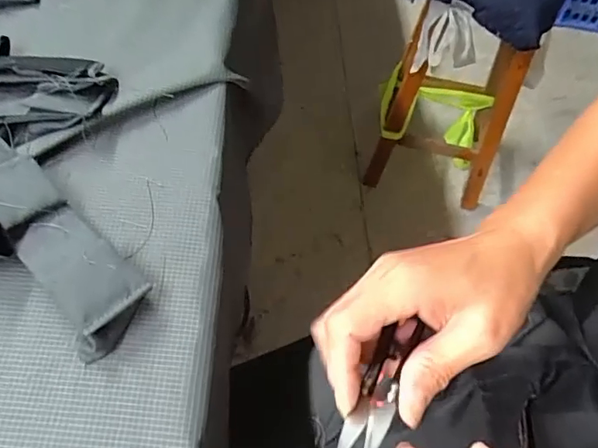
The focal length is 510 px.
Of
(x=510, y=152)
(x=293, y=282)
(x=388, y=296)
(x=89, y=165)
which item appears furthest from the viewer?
(x=510, y=152)

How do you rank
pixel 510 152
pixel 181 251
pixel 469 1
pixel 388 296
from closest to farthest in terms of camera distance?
pixel 388 296, pixel 181 251, pixel 469 1, pixel 510 152

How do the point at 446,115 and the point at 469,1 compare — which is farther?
the point at 446,115

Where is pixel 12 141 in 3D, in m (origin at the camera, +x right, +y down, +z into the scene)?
(-0.224, -0.064, 0.388)

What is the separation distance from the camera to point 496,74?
1.144 meters

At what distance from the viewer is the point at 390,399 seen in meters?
0.233

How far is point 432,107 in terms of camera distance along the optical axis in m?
1.469

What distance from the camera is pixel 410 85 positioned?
105.1cm

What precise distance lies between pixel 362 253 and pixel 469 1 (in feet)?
2.100

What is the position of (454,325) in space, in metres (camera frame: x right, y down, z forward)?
(0.070, 0.046, 0.233)

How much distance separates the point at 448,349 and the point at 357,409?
49mm

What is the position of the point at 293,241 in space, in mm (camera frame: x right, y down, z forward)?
(-15, 43, 1302)

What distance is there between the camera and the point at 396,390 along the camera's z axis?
235mm

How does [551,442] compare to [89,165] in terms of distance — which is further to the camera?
[89,165]

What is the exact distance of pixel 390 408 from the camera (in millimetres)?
230

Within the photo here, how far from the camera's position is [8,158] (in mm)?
358

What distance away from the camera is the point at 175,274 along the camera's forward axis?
33.0 centimetres

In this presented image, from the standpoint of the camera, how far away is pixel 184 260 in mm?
337

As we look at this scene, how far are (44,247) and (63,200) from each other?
3.8 cm

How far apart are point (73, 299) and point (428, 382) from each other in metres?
0.205

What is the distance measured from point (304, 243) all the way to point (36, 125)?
0.961 meters

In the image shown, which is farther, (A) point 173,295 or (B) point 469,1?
(B) point 469,1

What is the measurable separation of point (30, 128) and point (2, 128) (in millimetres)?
22
